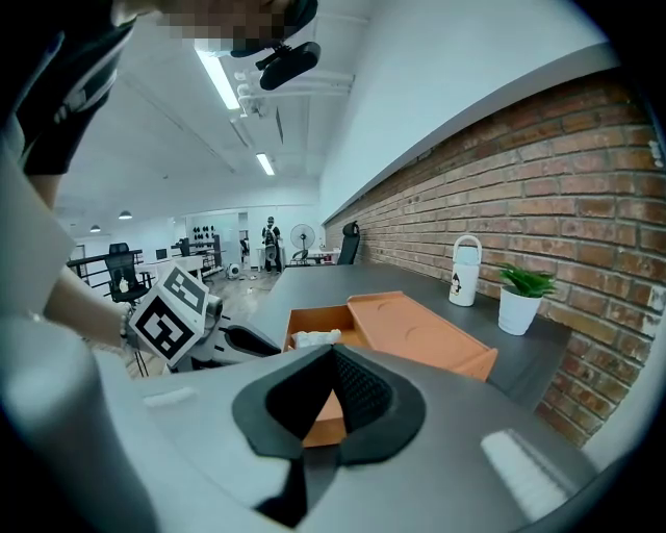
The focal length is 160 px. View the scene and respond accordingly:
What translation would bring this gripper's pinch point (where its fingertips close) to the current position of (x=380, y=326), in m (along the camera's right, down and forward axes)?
(0.086, 0.046, 0.141)

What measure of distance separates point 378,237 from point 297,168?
13.596ft

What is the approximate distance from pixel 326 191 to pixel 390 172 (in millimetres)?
2710

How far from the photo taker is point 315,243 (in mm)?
4764

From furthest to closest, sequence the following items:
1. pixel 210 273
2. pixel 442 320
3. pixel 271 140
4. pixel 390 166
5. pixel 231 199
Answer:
1. pixel 231 199
2. pixel 210 273
3. pixel 271 140
4. pixel 390 166
5. pixel 442 320

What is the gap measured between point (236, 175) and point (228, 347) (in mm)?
5793

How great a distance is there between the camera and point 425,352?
17.3cm

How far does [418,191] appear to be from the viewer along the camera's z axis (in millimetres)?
827

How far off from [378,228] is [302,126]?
9.123 feet

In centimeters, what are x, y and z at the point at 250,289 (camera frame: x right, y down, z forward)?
(-169.2, 47.0, 299.9)

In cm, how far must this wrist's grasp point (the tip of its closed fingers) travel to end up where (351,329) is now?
25.9

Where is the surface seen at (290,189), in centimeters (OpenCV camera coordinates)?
(-130.3, -238.0, 451.3)

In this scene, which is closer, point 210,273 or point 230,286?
point 230,286

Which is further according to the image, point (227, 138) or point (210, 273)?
point (210, 273)

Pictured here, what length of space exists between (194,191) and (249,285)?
4.09 m

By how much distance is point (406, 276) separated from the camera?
2.764ft

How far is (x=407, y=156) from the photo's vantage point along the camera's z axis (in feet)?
2.43

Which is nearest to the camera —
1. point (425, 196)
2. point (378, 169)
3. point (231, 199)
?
point (425, 196)

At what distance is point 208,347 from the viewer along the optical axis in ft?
0.47

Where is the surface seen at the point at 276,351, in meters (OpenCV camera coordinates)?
(-0.089, 0.133, 0.224)

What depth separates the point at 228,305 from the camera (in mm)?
2223

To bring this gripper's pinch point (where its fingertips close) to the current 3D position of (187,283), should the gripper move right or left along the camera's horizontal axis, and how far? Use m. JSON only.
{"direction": "left", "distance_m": 0.172}

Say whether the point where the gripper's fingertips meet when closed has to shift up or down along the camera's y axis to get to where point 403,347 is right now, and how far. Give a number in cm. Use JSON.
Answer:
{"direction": "down", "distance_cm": 5.5}

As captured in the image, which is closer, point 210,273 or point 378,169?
point 378,169

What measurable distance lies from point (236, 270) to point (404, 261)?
4.17 metres

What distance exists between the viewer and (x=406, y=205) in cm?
96.9

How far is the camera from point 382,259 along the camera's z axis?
1369 millimetres
